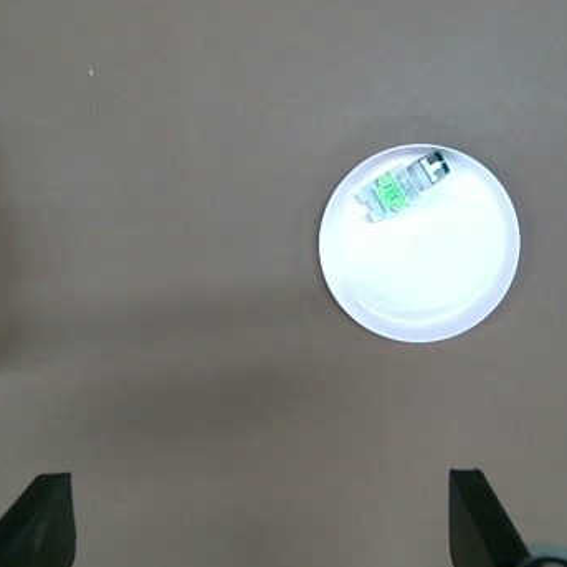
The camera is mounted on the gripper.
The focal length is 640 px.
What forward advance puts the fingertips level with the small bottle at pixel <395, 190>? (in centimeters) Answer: 42.1 cm
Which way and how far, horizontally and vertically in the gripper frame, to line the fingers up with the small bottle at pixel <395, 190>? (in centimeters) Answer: right: 9.8 cm, then up: 6.5 cm
